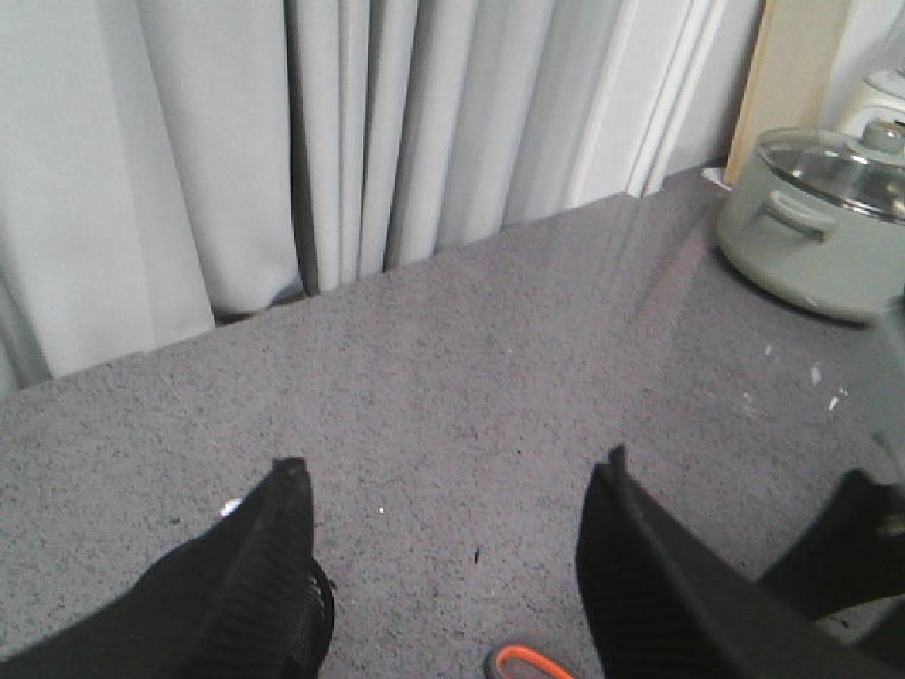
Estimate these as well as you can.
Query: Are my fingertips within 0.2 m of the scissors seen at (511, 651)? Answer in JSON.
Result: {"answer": false}
